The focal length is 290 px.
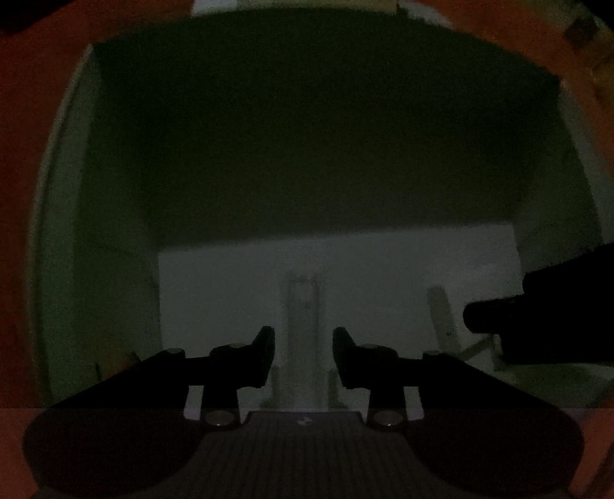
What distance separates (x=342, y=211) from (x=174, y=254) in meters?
0.140

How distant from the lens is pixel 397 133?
228 millimetres

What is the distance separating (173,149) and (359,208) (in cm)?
16.6

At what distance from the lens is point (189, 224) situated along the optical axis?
0.716ft

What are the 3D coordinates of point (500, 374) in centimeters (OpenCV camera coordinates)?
(19.1, 10.4, 21.1)

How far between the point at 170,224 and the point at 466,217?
0.257 metres

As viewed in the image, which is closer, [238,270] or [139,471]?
[139,471]

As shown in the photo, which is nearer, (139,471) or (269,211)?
(139,471)

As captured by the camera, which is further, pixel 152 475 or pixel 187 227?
pixel 187 227

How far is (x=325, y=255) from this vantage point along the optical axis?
0.721ft

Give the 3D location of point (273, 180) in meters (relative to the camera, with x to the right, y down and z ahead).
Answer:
(-0.022, -0.067, 0.222)

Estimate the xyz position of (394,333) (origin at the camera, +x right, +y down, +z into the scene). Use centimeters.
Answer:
(7.4, 5.4, 21.5)

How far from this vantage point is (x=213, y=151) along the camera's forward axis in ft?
0.718

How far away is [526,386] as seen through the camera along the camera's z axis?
20.8 cm

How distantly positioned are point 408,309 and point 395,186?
0.337 feet

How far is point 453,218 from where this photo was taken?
0.744ft

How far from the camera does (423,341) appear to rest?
0.215 metres

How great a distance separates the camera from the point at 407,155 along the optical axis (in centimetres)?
22.8

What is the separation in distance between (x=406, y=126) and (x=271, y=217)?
14.9cm

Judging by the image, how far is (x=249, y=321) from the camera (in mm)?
213

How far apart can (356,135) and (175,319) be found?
0.705 feet
